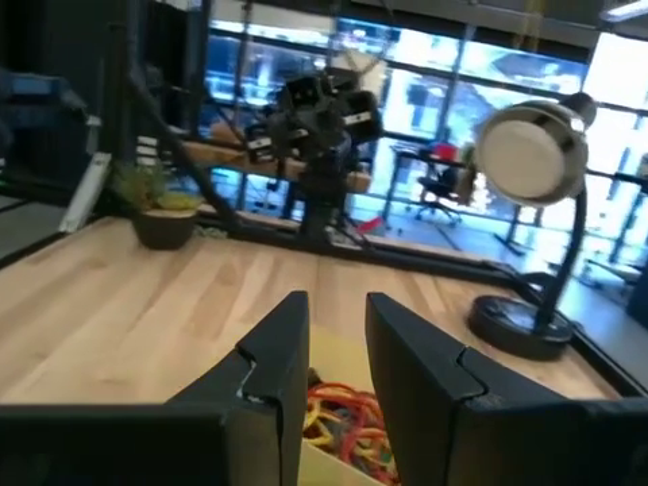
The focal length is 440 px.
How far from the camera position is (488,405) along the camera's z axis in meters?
0.06

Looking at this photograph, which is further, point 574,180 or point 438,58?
point 438,58

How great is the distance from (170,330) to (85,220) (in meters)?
0.35

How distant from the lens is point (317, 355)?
1.274ft

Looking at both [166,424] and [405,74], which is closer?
[166,424]

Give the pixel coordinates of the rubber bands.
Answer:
(342, 411)

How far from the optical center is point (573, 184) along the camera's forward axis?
1.590 feet

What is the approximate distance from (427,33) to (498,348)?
4166mm

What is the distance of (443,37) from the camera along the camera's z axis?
4069 mm

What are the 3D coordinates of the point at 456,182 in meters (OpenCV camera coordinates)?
(1.295, -0.589, 4.358)

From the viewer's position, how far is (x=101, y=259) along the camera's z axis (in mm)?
575

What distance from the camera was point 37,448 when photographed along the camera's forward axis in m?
0.03

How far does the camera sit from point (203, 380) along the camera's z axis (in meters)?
0.06

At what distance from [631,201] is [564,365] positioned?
405.5 cm

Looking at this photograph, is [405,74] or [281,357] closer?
[281,357]

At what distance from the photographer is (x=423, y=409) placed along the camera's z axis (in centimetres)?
7.6

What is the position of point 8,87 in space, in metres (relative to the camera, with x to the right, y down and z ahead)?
(-0.569, -0.281, 0.761)

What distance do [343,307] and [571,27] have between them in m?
4.55
